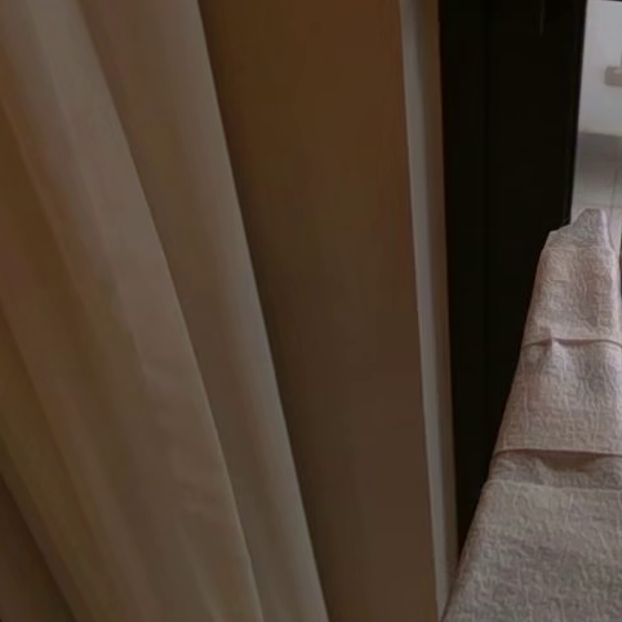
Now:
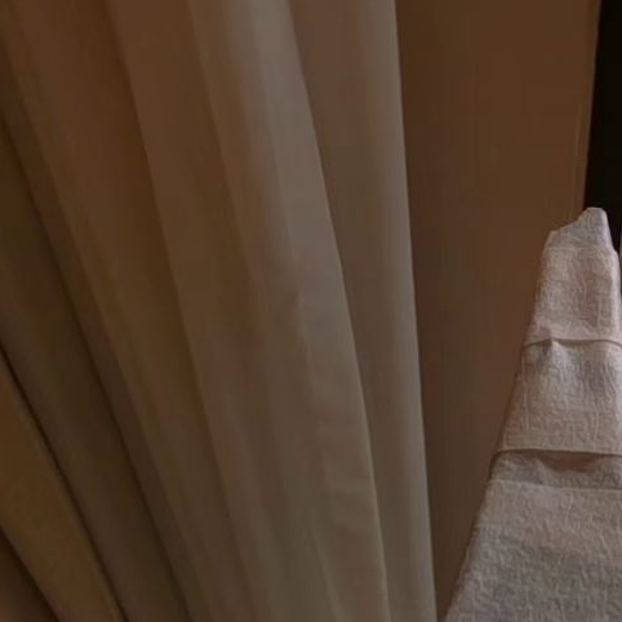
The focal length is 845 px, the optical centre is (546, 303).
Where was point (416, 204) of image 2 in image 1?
[261, 197]
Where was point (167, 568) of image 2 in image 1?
[38, 558]
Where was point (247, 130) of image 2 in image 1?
[37, 122]
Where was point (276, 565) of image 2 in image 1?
[135, 555]
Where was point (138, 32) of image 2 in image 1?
out of view
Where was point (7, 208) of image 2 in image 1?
out of view
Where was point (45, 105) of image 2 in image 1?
out of view
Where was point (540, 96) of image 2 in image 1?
[365, 88]
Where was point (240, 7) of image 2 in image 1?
out of view
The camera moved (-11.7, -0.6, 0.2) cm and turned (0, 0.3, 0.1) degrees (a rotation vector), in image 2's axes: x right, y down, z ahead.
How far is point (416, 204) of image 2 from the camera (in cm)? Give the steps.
In image 1: (261, 197)
Lens distortion: small
With the camera's turn undone = (261, 197) rotated by (0, -0.3, -0.1) degrees = (256, 197)
Shift in x = 256 - 416 = -160 px
Pixels from centre = 256 - 546 = -290 px
Depth = (focal length × move right - pixels from centre × move ahead) / shift = (845 × (-11.7) - (-290) × 0.2) / (-160) = (-9886.5 - (-58)) / (-160) = -9828.5 / (-160) = 61.4 cm
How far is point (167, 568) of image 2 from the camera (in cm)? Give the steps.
In image 1: (38, 558)
Lens distortion: small
With the camera's turn undone = (38, 558) rotated by (0, -0.3, -0.1) degrees = (32, 560)
Shift in x = 32 - 167 = -135 px
Pixels from centre = 32 - 546 = -514 px
Depth = (focal length × move right - pixels from centre × move ahead) / shift = (845 × (-11.7) - (-514) × 0.2) / (-135) = (-9886.5 - (-102.8)) / (-135) = -9783.7 / (-135) = 72.5 cm
